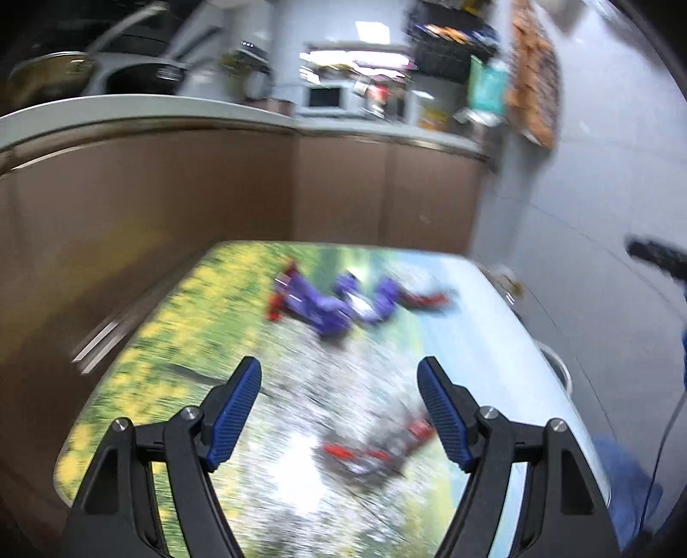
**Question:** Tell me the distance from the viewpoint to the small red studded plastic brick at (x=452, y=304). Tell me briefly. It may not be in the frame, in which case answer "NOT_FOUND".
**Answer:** NOT_FOUND

**Question:** quick q: the tabletop at (x=485, y=343) under 71cm from the cam? Return a boolean. It may not be in the frame, in which case answer "NOT_FOUND".
**Answer:** True

